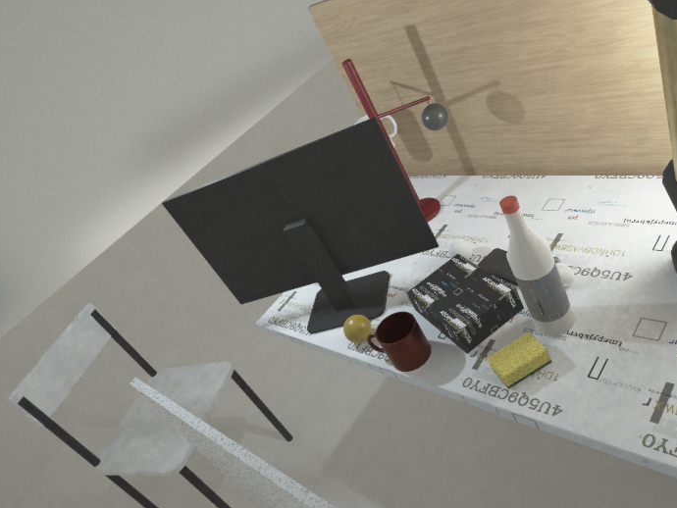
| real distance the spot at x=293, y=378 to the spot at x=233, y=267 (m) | 1.24 |
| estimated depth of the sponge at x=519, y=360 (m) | 1.02 |
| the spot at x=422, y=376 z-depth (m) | 1.15 |
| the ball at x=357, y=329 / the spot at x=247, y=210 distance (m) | 0.38 |
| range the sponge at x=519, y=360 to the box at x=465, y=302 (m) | 0.18 |
